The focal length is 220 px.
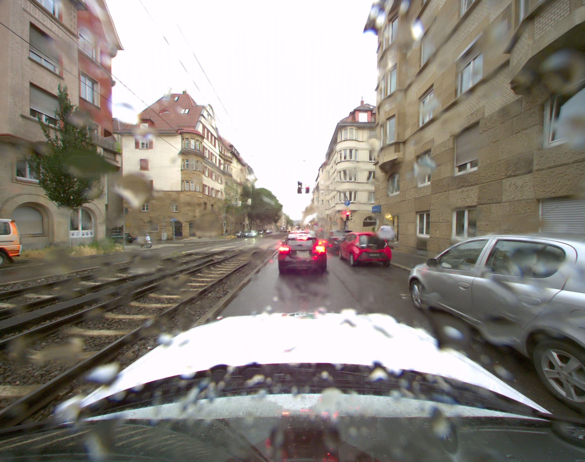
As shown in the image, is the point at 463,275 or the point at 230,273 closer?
the point at 463,275

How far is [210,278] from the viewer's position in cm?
767

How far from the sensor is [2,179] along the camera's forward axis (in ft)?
39.3

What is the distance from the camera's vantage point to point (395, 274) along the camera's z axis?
7.49m

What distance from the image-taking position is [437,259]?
3766 mm

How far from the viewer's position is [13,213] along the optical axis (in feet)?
41.0

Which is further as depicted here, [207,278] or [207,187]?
[207,187]

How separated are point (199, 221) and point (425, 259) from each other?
37.1 metres

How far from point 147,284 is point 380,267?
27.0 feet

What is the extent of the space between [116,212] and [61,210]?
26.5 m

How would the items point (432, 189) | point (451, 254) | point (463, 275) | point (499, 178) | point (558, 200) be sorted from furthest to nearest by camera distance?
point (432, 189) > point (499, 178) > point (558, 200) > point (451, 254) > point (463, 275)

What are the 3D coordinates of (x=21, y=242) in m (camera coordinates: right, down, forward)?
(-11.54, 0.53, 9.17)

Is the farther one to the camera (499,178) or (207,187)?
(207,187)

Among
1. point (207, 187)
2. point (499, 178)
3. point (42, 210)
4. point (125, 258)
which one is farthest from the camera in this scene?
point (207, 187)

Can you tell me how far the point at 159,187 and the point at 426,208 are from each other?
121ft

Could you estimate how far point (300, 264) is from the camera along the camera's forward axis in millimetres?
7650

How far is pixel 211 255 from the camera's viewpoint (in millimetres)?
13533

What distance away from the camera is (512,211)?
6.91m

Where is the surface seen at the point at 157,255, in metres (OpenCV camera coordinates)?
(-8.36, 1.55, 13.13)

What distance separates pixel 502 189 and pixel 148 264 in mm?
14159

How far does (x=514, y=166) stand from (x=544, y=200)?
4.50 feet

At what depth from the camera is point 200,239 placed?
35302 millimetres

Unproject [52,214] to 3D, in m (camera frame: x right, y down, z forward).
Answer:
(-16.22, -1.00, 14.53)
